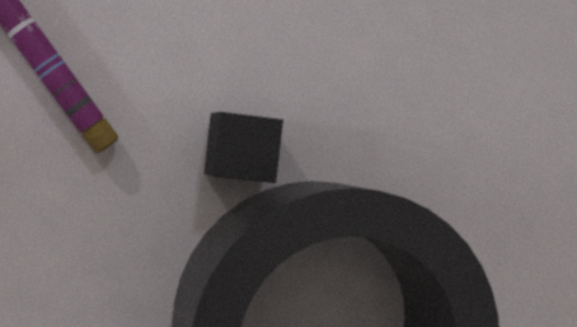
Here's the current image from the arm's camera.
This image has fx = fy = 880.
* **the pen seen at (29, 40) distance from viewpoint (millimeters):** 299
* **measured depth of the cube seen at (243, 146) (millimeters):** 306
* **camera range to point (190, 126) (millimeters):** 324
* **real distance the pen seen at (29, 40) to point (190, 126) (millimeters):** 64
* **point (57, 180) camera depth (millimeters):** 313
* **point (304, 34) distance from lens (millimeters):** 333
